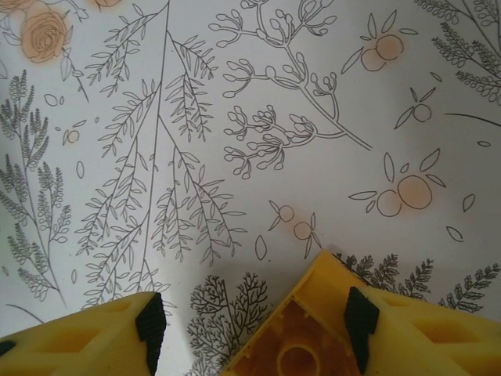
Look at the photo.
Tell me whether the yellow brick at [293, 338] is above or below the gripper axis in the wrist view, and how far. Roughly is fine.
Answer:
Down: 7 millimeters.
